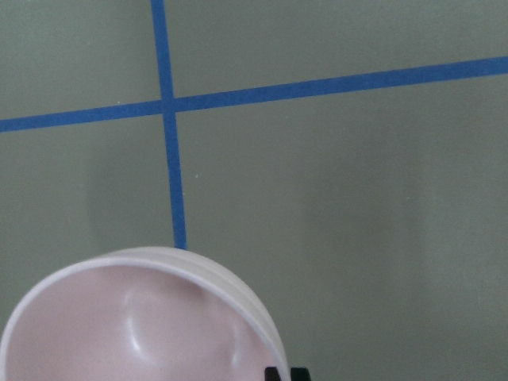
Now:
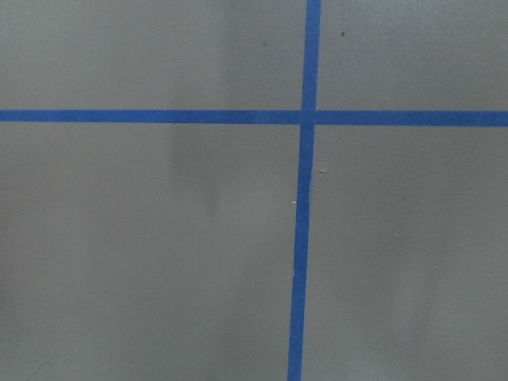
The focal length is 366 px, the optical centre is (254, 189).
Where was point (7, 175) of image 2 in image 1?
[367, 166]
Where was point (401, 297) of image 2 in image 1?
out of view
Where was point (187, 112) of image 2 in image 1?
out of view
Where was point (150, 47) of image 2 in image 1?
out of view
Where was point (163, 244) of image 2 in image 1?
out of view
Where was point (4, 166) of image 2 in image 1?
[361, 154]
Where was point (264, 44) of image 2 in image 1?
out of view
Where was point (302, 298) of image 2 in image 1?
out of view
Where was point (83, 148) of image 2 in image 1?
[499, 114]
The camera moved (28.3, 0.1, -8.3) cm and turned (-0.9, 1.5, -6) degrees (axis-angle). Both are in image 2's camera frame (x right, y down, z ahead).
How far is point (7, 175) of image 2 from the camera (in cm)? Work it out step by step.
In image 1: (367, 166)
Lens distortion: small
Corrected for the turn = (367, 166) rotated by (0.9, -1.5, 6) degrees = (359, 172)
Shift in x = 359 − 7 = 352 px
Pixels from centre = 359 − 254 = 105 px
Depth = (focal length × move right − pixels from centre × move ahead) / shift = (366 × 28.3 − 105 × (-8.3)) / 352 = (10357.8 − (-871.5)) / 352 = 11229.3 / 352 = 31.9 cm
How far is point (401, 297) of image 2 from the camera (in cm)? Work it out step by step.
In image 1: out of view, so can't triangulate
Depth by eye ≈ 25.7 cm
